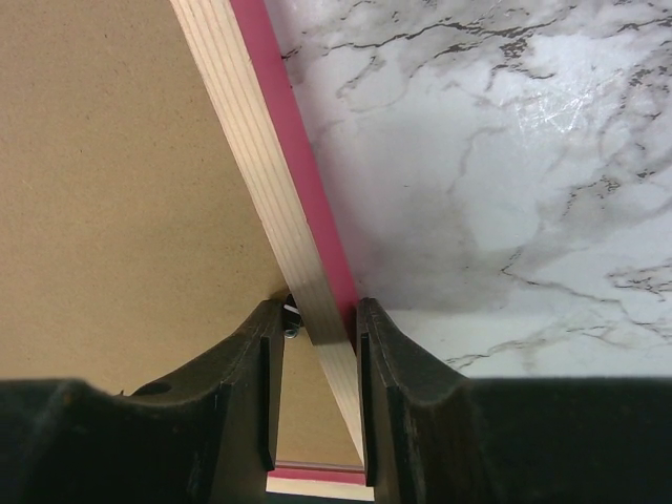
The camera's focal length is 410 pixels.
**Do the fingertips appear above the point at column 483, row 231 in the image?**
No

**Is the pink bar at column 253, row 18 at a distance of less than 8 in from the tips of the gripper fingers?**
Yes

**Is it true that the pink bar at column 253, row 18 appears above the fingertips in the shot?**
Yes

